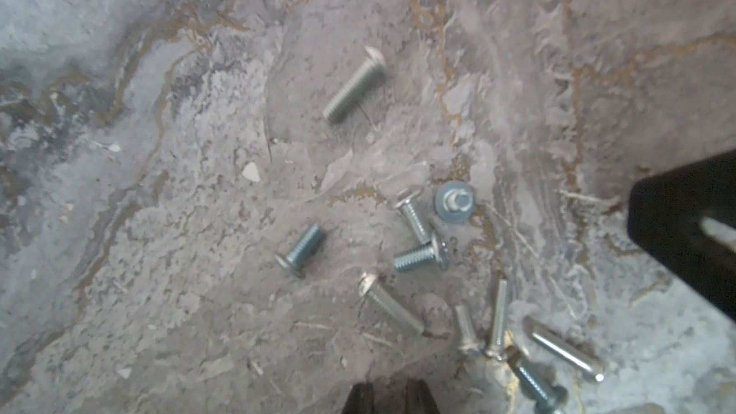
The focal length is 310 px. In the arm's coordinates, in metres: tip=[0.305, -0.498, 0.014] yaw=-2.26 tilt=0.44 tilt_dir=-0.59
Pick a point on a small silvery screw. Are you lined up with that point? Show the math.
Small silvery screw: pixel (292, 261)
Where the gripper would land: (390, 392)
Gap right in the picture ≈ -0.028 m
Gap up in the picture ≈ 0.039 m
Picture right, in the arm's axes = (cos(yaw), sin(yaw)) = (cos(-2.26), sin(-2.26)) = (-0.636, -0.772)
Picture up, in the arm's axes = (-sin(yaw), cos(yaw)) = (0.772, -0.636)
Move = gap right × picture right + gap up × picture up = -0.028 × (-0.636, -0.772) + 0.039 × (0.772, -0.636) = (0.048, -0.003) m
Goal = tip + move = (0.305, -0.498) + (0.048, -0.003) = (0.353, -0.501) m
Length of the move = √(0.048² + (-0.003)²) = 0.048 m
Lined up (within 0.02 m)? 0.048 ≥ 0.02, so no
